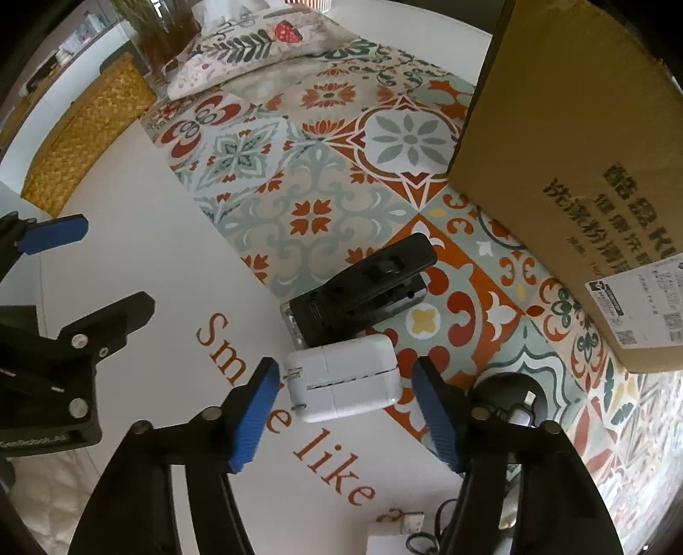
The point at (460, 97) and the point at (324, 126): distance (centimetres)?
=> Roughly 14.2 cm in a straight line.
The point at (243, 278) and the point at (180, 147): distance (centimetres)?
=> Roughly 17.0 cm in a straight line.
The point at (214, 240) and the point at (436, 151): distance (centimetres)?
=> Roughly 17.3 cm in a straight line.
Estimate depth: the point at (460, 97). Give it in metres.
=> That's 0.186 m.
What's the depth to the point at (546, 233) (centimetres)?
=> About 11.7 cm.
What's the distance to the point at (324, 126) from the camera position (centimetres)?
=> Roughly 17.9 cm from the viewpoint.
